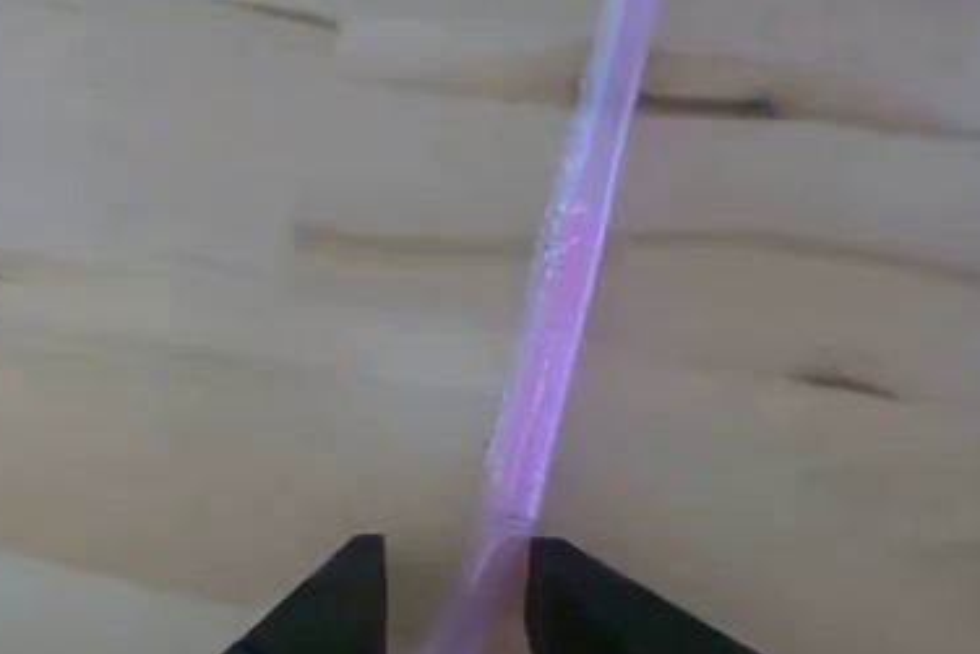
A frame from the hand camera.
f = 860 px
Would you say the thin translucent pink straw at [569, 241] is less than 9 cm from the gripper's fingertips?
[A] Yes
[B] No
[A]
